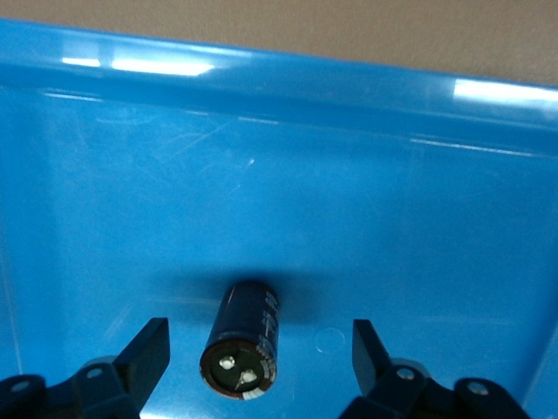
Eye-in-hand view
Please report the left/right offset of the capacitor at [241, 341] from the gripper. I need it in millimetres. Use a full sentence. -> Centering the tool tip on the capacitor at [241, 341] calls for a sideways translation of 4 millimeters left.
